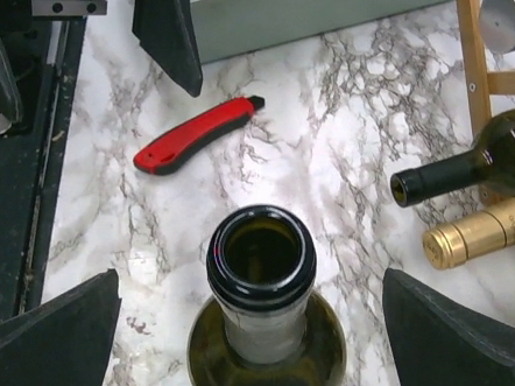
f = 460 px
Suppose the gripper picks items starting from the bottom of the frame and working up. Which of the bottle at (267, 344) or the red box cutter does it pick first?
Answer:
The bottle.
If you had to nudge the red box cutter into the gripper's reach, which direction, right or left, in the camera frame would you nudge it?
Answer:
Right.
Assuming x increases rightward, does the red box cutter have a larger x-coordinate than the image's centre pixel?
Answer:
No.
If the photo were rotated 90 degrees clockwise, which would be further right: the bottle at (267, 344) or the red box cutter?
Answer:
The red box cutter.
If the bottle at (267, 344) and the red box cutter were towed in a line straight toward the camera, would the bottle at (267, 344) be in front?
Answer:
Yes.
